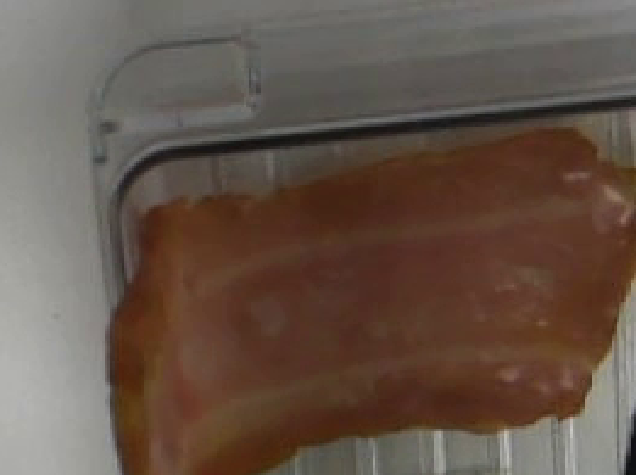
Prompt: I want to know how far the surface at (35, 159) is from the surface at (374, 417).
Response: Close to 0.071 m.

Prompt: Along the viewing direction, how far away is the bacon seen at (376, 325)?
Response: 0.201 m.

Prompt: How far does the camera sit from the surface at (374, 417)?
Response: The depth is 0.207 m.

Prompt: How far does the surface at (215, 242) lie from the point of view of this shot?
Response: Roughly 0.191 m.

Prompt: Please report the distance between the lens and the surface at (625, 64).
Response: I'd estimate 0.204 m.

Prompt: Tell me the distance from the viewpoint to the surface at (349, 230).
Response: Estimated at 0.197 m.

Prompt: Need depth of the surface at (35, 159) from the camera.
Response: Its depth is about 0.190 m.

